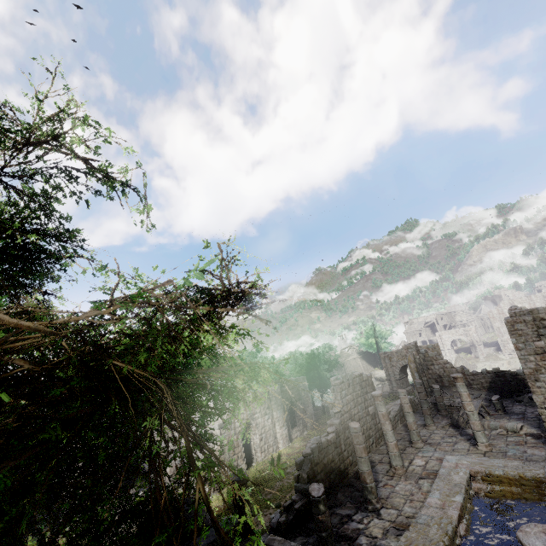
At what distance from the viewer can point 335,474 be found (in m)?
14.5

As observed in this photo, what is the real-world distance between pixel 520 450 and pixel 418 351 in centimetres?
1513

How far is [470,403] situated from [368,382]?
249 inches

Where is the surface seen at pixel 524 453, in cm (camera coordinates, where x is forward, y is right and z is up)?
(1388, 1277, -917)

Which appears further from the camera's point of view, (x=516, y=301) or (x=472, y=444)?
(x=516, y=301)

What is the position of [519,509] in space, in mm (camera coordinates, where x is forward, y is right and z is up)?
(10539, 9535, -9139)

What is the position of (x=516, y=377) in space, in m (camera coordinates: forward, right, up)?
(23.42, 20.90, -8.97)

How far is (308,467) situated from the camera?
44.1 feet

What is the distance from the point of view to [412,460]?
15.4 m

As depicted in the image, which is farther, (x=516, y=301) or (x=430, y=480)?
(x=516, y=301)

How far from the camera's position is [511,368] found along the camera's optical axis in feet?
158

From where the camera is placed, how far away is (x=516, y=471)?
38.8ft

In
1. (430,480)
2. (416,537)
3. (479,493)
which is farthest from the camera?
(430,480)

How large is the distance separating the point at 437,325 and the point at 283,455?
61.7m

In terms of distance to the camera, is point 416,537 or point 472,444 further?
point 472,444

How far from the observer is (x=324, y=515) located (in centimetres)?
983

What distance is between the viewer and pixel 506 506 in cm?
1088

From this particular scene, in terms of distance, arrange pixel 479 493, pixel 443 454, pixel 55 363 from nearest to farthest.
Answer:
pixel 55 363, pixel 479 493, pixel 443 454

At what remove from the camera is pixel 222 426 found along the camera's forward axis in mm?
23516

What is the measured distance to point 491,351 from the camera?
56062mm

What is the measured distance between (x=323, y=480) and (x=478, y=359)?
5815cm

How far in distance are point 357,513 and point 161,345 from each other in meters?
14.7

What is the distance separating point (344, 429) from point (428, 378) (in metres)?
16.3
